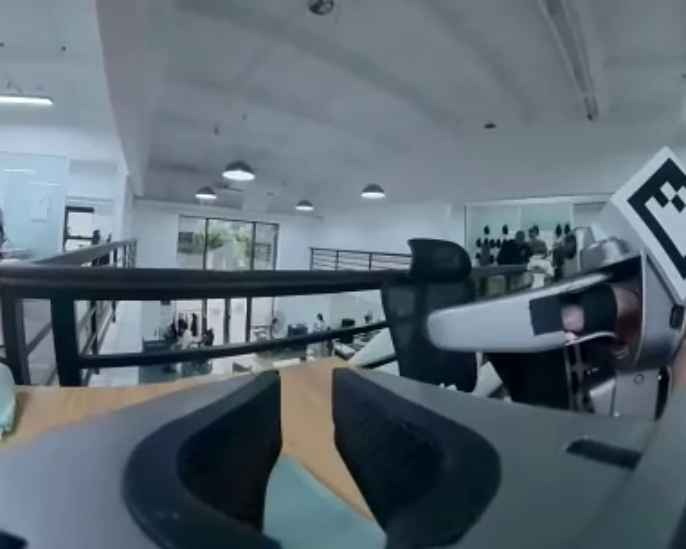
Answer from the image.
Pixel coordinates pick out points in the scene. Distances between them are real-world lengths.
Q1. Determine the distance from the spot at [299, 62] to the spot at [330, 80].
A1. About 60 cm.

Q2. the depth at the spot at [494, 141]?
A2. About 507 cm.

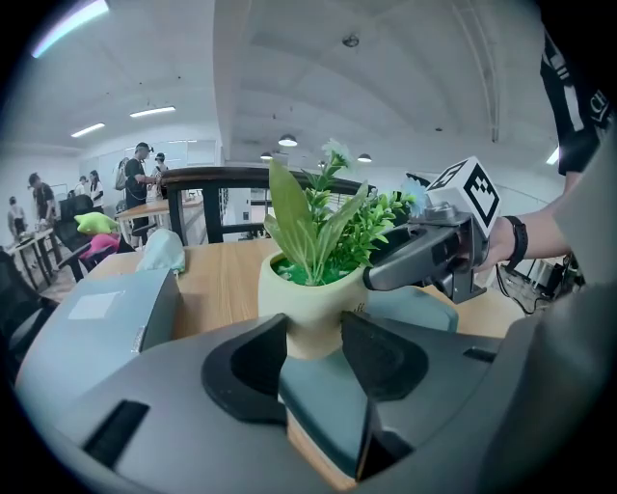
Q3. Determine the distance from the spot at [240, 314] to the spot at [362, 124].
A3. About 595 cm.

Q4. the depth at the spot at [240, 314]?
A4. About 21 cm.

